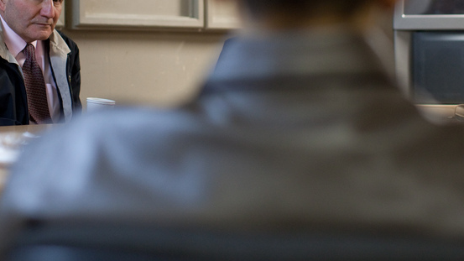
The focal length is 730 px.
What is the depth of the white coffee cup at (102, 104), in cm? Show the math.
Opposite edges: (86, 104), (115, 104)
Physical size ≈ 7.5 cm
Size in pixels = 115 − 86 = 29 px
Distance from the camera = focal length × physical size / size in pixels = 730 × 7.5 / 29 = 188.8 cm
